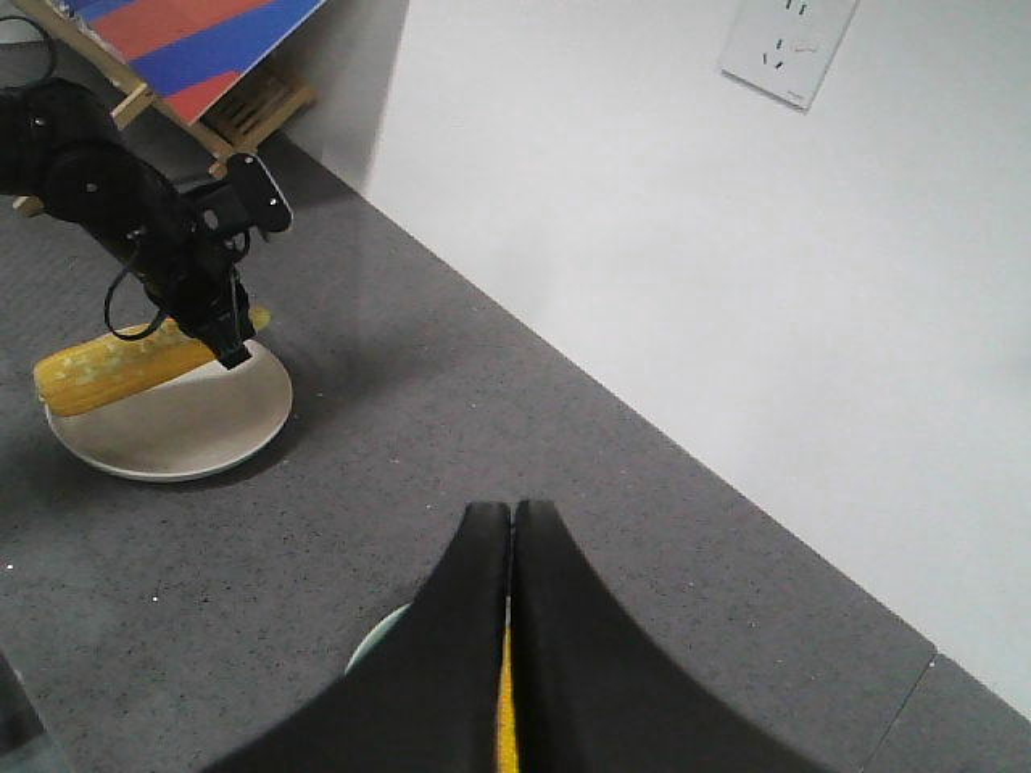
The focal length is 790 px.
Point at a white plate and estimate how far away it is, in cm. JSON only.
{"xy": [202, 422], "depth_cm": 69.5}
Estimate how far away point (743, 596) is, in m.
0.691
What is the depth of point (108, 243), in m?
0.505
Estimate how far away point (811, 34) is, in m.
0.613
